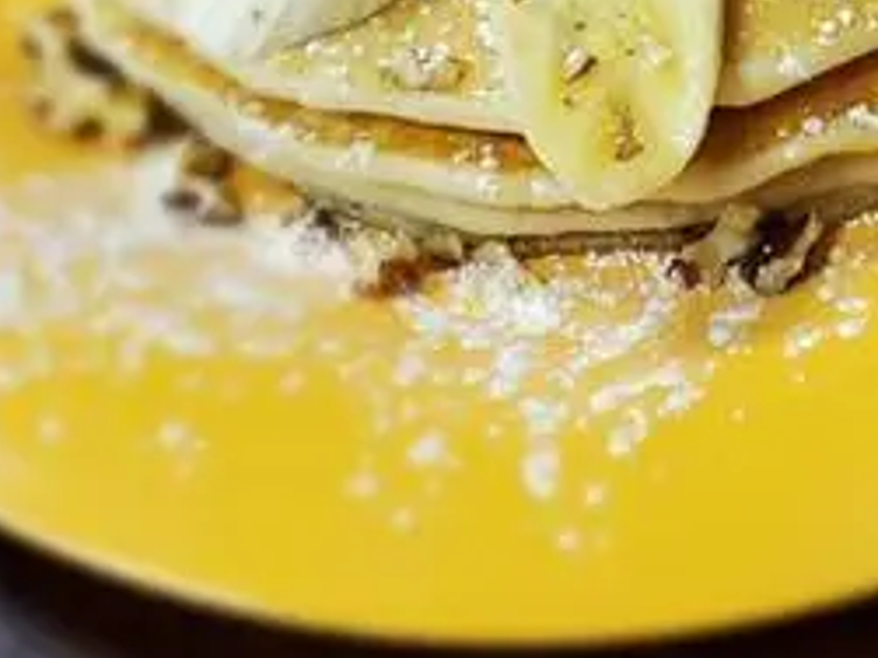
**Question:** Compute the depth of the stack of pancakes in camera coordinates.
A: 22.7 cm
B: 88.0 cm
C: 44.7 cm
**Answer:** C

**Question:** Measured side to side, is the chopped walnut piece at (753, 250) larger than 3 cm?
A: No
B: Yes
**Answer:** A

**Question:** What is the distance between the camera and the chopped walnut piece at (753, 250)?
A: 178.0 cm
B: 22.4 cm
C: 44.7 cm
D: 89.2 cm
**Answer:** C

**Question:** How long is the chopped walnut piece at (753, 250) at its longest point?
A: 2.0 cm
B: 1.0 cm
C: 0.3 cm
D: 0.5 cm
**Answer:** A

